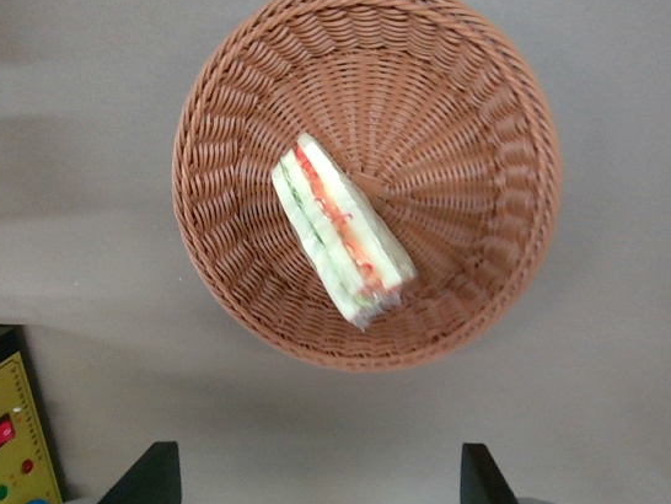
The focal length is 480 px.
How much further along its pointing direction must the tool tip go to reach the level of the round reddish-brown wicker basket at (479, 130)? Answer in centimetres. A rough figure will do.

24

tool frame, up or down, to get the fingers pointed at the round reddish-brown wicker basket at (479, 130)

up

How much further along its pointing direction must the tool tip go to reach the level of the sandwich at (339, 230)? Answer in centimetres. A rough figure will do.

18

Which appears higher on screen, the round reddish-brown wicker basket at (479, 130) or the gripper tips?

the round reddish-brown wicker basket at (479, 130)

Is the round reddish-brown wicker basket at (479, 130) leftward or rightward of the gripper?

right

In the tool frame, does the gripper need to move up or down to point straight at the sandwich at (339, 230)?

up

